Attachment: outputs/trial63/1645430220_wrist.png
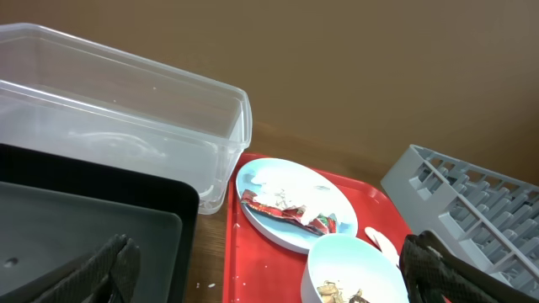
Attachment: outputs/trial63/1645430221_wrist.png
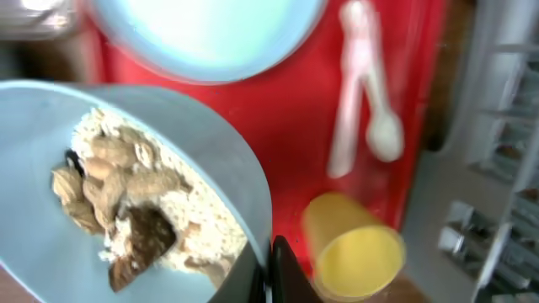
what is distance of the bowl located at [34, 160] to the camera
11.1cm
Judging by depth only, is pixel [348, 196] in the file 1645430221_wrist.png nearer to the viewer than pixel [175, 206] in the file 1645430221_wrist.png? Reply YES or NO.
NO
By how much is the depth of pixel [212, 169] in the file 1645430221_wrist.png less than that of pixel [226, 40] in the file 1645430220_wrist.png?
45.3cm
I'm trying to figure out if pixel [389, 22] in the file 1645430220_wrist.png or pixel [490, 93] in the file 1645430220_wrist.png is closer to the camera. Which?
Pixel [389, 22] in the file 1645430220_wrist.png
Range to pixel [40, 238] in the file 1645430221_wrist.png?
11.5cm
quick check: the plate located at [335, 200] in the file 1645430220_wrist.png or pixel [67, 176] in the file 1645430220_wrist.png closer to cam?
Pixel [67, 176] in the file 1645430220_wrist.png
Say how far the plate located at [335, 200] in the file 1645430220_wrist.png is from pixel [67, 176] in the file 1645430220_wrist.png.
34.8cm
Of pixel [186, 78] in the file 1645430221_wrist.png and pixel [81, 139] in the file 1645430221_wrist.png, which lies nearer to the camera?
Pixel [81, 139] in the file 1645430221_wrist.png
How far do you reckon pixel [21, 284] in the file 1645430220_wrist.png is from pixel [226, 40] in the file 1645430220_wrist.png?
46.3cm
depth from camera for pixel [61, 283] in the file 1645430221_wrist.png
11.8cm
